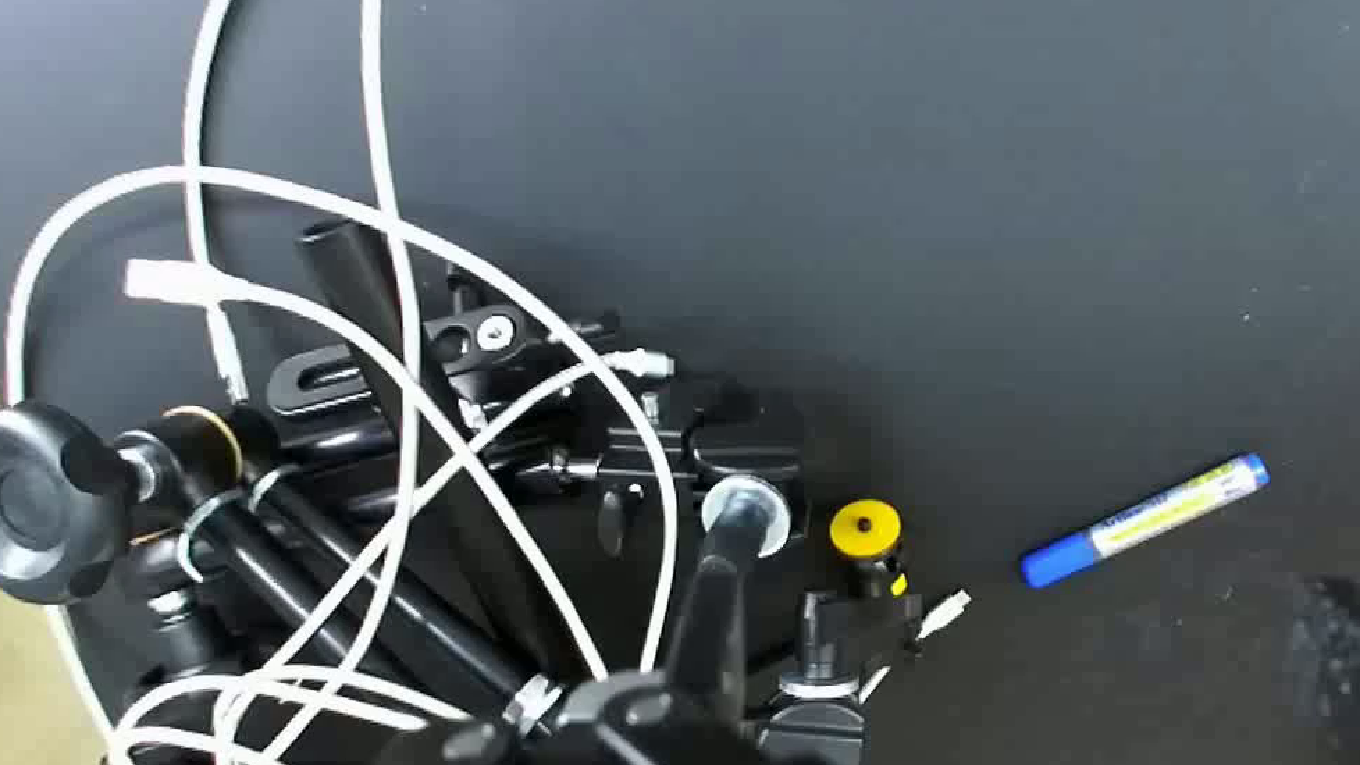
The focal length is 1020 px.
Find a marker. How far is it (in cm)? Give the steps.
Location: (1236, 477)
Edge pixels: (1024, 576), (1264, 466)
Size in pixels = sqrt((1264 - 1024)**2 + (576 - 466)**2) = 264 px
Real size ~ 13.3 cm
Distance = focal length * real size / size in pixels = 1020 * 13.3 / 264 = 51.4 cm
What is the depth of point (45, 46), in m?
0.41
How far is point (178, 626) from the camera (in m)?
0.50
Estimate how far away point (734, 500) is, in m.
0.40
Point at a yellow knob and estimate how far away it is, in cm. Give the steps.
Location: (865, 523)
Edge pixels: (829, 529), (900, 529)
Size in pixels = 900 - 829 = 71 px
Real size ~ 3.4 cm
Distance = focal length * real size / size in pixels = 1020 * 3.4 / 71 = 48.8 cm
